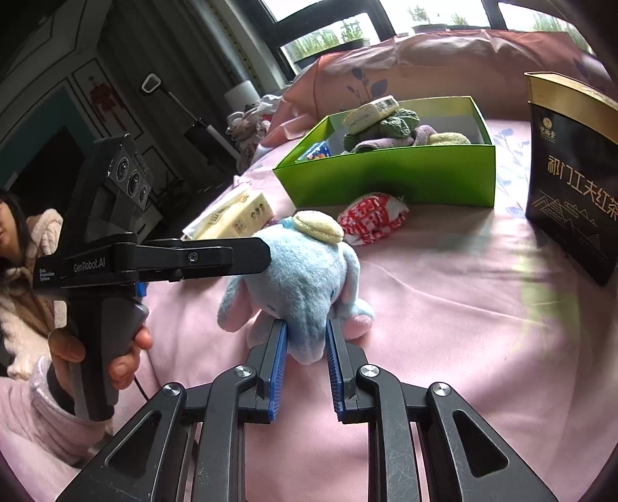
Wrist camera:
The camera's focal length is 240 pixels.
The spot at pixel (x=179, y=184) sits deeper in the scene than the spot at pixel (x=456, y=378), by 196 cm.
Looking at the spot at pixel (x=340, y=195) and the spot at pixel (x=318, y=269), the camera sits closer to the spot at pixel (x=318, y=269).
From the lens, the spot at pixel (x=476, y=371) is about 11 cm away.
